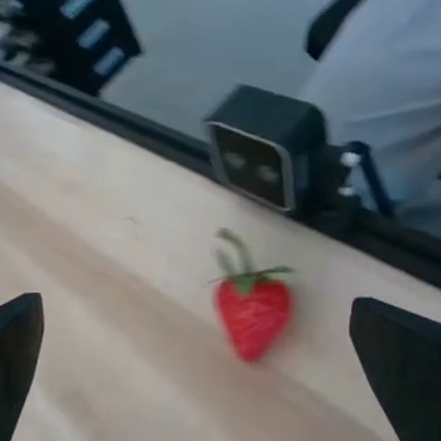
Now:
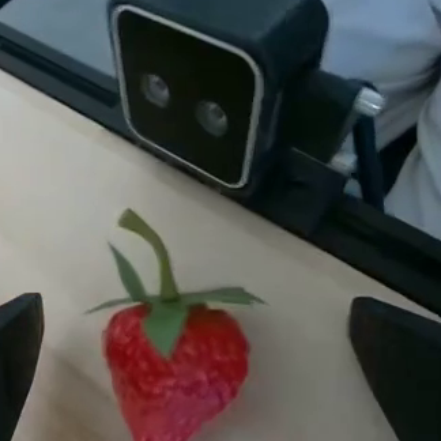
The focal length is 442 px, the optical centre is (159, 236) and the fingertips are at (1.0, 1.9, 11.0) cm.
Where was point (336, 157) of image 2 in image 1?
[340, 189]
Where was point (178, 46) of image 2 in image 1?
[243, 141]
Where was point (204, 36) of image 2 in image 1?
[255, 136]
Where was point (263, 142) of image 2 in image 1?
[297, 185]
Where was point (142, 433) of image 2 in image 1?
[236, 339]
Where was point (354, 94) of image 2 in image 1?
[339, 156]
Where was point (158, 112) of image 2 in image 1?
[239, 171]
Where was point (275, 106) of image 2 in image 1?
[300, 167]
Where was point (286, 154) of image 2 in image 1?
[319, 188]
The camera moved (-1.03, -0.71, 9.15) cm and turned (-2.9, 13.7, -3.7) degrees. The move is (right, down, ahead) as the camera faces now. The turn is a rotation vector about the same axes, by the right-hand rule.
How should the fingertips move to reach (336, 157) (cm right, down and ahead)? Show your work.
Match in image 1: (340, 189)
Lens distortion: small
With the camera's turn undone = (340, 189) rotated by (2.9, -13.7, 3.7) degrees = (229, 178)
Shift in x = 229 - 336 = -107 px
Pixels from centre = 229 - 159 = 70 px
Depth = (focal length * move right - pixels from centre * move ahead) / shift = (442 * (-1.03) - 70 * 9.15) / (-107) = (-455.26 - 640.5) / (-107) = -1095.76 / (-107) = 10.2 cm
Right of the camera = (x - centre x) * depth / focal length = (336 - 159) * 10.2 / 442 = 4.1 cm
Down from the camera = (y - centre y) * depth / focal length = (157 - 236) * 10.2 / 442 = -1.8 cm
Offset = (right, down, depth) - fingertips = (4.1, -1.8, 10.2) - (1.0, 1.9, 11.0) = (3.1, -3.7, -0.8) cm
Is that point where the fingertips would close? no
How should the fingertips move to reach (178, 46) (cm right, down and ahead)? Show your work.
Match in image 1: (243, 141)
Lens distortion: small
With the camera's turn undone = (243, 141) rotated by (2.9, -13.7, 3.7) degrees = (143, 121)
Shift in y = 121 - 46 = 75 px
Pixels from centre = 121 - 236 = -115 px
Depth = (focal length * move down - pixels from centre * move ahead) / shift = (442 * (-0.71) - (-115) * 9.15) / 75 = (-313.82 - (-1052.25)) / 75 = 738.43 / 75 = 9.8 cm
Right of the camera = (x - centre x) * depth / focal length = (178 - 159) * 9.8 / 442 = 0.4 cm
Down from the camera = (y - centre y) * depth / focal length = (46 - 236) * 9.8 / 442 = -4.2 cm
Offset = (right, down, depth) - fingertips = (0.4, -4.2, 9.8) - (1.0, 1.9, 11.0) = (-0.6, -6.1, -1.2) cm
Is that point where the fingertips would close? no
